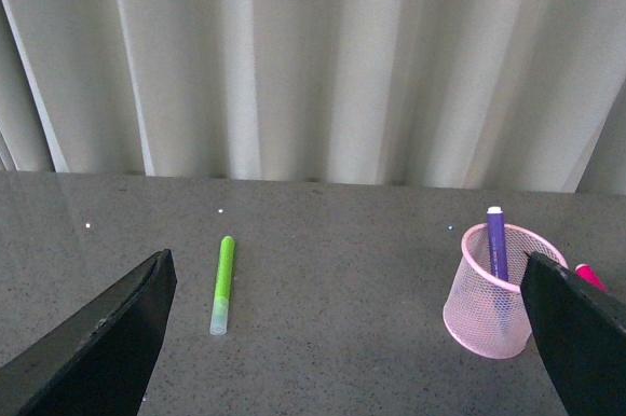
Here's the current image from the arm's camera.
The side offset from the fingertips to the purple pen works out to 17.0 cm to the right.
